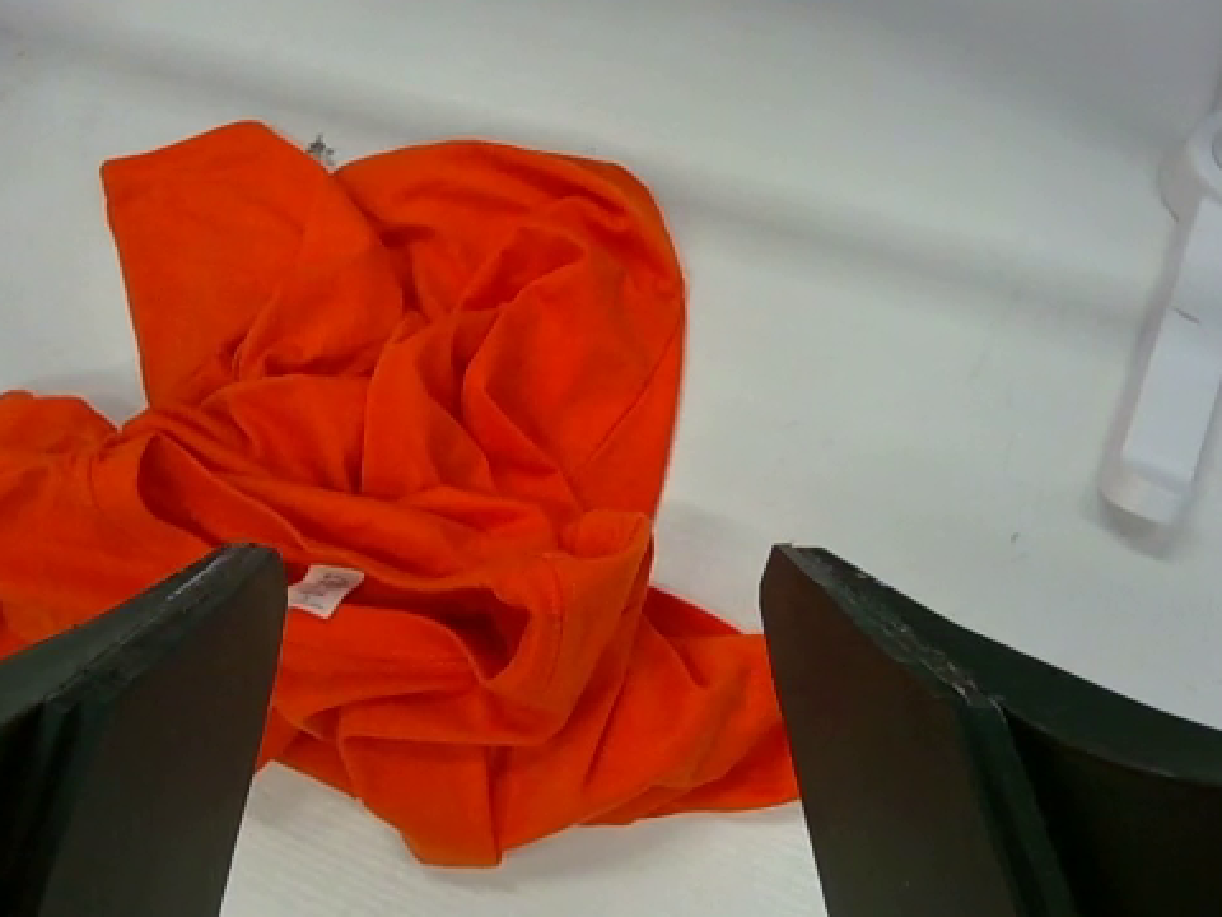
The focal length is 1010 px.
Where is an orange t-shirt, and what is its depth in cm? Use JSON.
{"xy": [400, 431], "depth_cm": 41.1}
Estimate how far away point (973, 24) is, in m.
0.52
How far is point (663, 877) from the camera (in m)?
0.38
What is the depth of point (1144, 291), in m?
0.46
